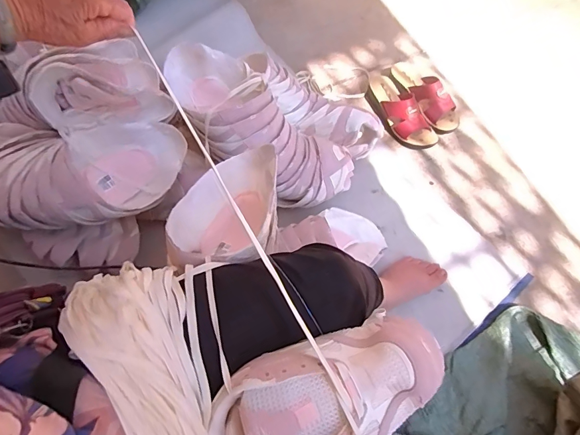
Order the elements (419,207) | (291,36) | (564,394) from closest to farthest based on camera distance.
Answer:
(564,394), (419,207), (291,36)

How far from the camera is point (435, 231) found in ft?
2.841

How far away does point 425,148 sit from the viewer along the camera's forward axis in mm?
944

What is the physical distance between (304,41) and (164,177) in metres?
0.638

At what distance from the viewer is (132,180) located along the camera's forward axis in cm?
68.4

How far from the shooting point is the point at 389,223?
0.873 meters

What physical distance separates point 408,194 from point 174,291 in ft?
2.141

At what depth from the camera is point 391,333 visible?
0.372 m

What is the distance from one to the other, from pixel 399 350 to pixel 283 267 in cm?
14.1

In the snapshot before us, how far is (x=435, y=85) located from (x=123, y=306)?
2.841 feet

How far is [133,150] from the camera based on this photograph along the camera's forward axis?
0.690m

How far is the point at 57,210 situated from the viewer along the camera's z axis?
631 millimetres

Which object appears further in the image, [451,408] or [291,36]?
[291,36]

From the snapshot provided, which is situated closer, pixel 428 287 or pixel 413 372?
pixel 413 372

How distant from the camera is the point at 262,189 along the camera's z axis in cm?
55.4

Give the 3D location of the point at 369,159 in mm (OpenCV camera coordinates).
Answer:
(188, -136, 917)

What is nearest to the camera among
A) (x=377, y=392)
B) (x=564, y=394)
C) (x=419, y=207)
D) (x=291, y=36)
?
(x=377, y=392)

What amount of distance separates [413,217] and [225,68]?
0.507 m

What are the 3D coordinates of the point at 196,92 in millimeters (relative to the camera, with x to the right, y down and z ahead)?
(-180, -241, 753)

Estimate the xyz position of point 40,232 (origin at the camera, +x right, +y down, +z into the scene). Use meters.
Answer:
(-0.467, 0.028, 0.729)

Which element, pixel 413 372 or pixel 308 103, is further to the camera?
pixel 308 103

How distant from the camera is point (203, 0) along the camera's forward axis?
1063 mm
